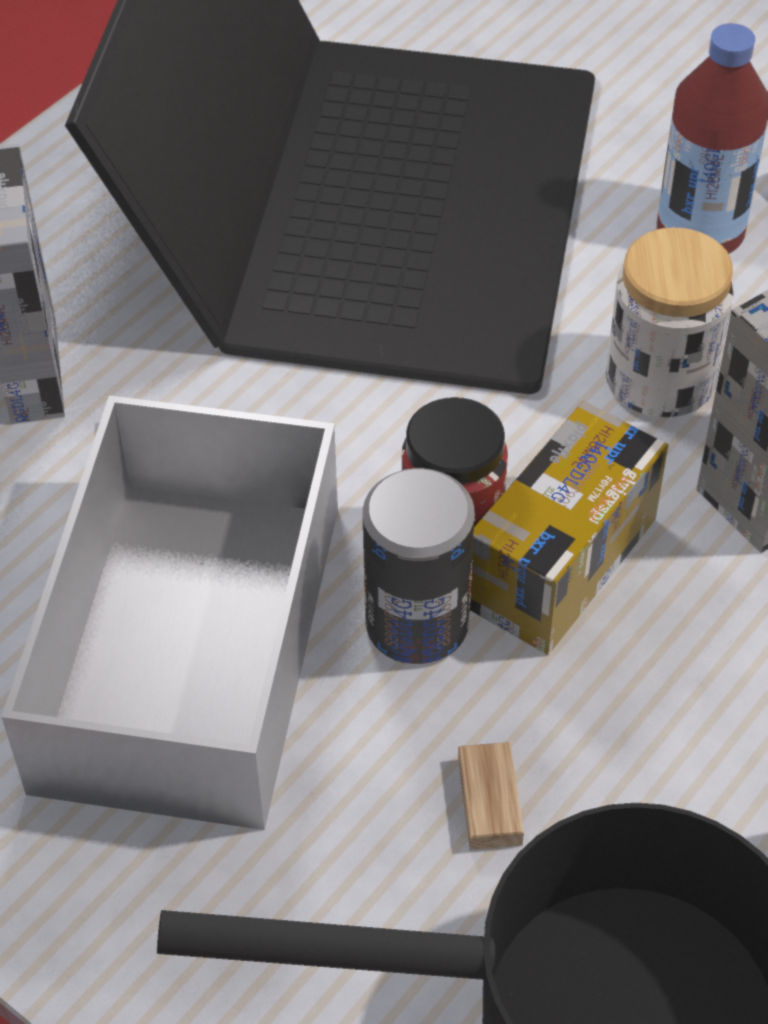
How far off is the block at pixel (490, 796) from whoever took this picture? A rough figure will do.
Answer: It's 4ft away.
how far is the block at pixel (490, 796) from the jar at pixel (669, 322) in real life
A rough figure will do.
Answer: Roughly 1ft in a straight line.
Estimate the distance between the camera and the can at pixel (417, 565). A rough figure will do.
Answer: Roughly 4ft from the viewpoint.
